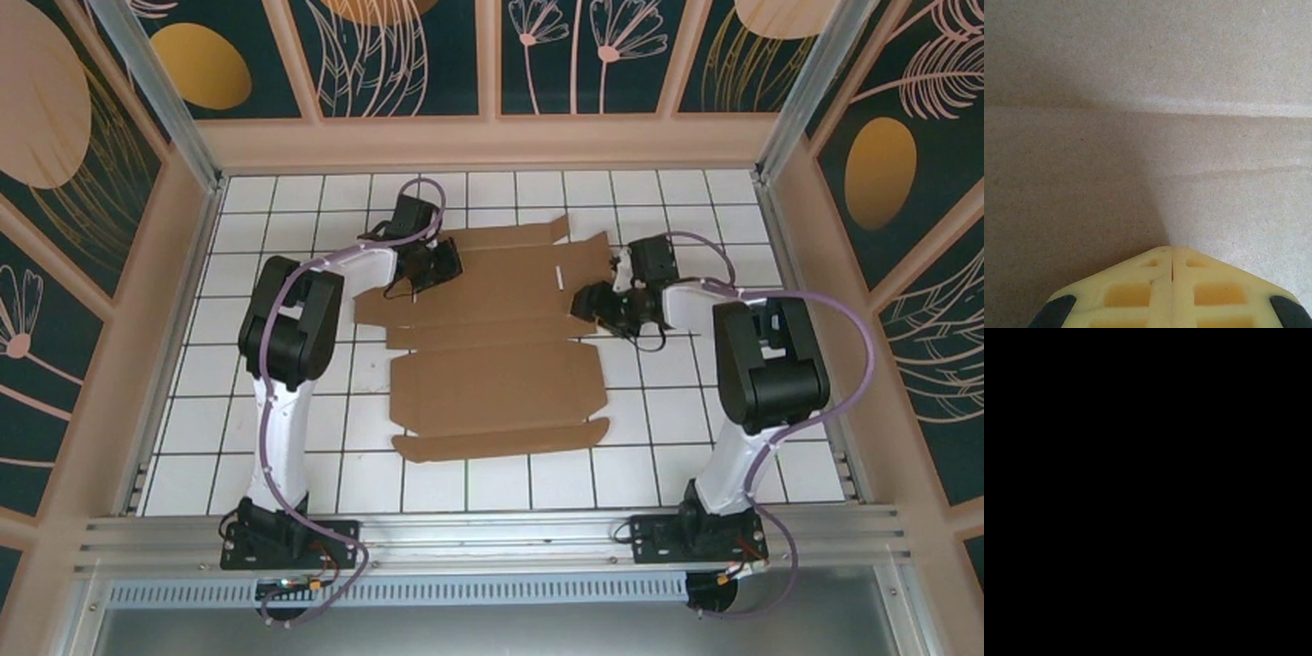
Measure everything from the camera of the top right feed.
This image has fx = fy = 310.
**What is the two-direction offset between the gripper axis and the paper box seen at (1151, 54), in cm?**
1 to the left / 6 up

**How far from the camera would you say the paper box seen at (1151, 54) is, in cm? Number only.**
9

